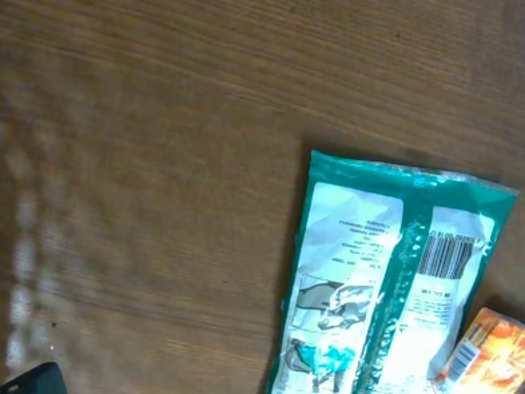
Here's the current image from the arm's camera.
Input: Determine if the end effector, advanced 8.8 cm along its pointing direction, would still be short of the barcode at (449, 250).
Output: Yep
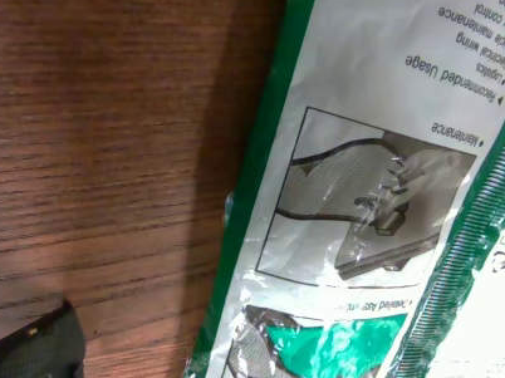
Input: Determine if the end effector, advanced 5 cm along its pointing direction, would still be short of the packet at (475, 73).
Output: Nope
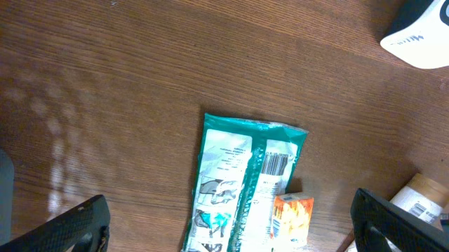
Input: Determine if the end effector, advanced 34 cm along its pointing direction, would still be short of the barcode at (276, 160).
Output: Nope
